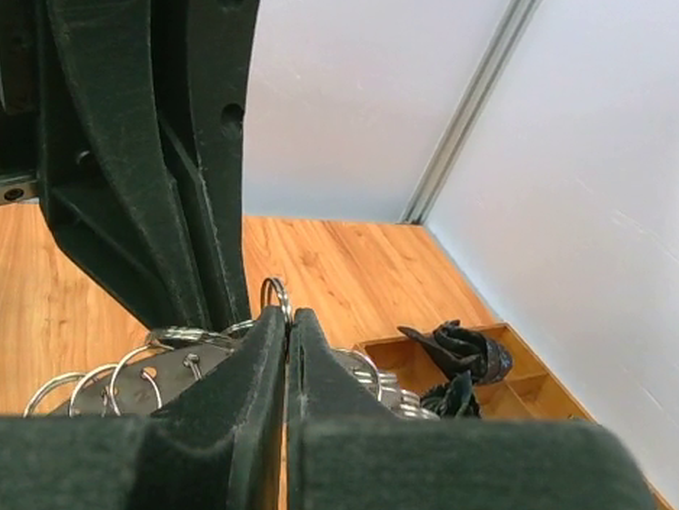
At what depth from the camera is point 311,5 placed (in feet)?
2.51

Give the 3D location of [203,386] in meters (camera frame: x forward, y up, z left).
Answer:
(0.091, -0.021, 0.022)

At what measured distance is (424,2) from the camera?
82.8 cm

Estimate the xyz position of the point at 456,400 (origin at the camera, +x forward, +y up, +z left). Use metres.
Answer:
(0.600, -0.153, -0.123)

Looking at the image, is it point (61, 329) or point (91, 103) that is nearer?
point (91, 103)

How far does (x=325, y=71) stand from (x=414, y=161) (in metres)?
0.26

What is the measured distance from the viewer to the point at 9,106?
0.14m

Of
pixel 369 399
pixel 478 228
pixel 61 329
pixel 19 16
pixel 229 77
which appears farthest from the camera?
pixel 478 228

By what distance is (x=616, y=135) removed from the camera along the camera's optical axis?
0.76 m

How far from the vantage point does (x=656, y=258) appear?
0.71m

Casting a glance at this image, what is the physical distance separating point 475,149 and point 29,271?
71.2 cm

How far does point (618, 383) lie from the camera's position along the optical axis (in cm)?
74.3

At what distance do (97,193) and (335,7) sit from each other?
0.70 meters

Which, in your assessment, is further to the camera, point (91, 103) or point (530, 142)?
point (530, 142)

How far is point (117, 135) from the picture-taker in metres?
0.14

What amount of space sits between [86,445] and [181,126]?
0.417ft

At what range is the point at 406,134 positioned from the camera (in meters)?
0.97

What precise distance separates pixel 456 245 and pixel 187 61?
905mm

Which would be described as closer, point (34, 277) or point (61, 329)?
point (61, 329)

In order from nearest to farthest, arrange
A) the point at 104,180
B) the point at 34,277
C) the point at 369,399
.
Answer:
the point at 369,399, the point at 104,180, the point at 34,277

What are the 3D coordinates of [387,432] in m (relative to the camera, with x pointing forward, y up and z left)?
(0.033, -0.010, -0.003)

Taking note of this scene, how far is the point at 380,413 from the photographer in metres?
0.08

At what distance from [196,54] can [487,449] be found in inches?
5.07
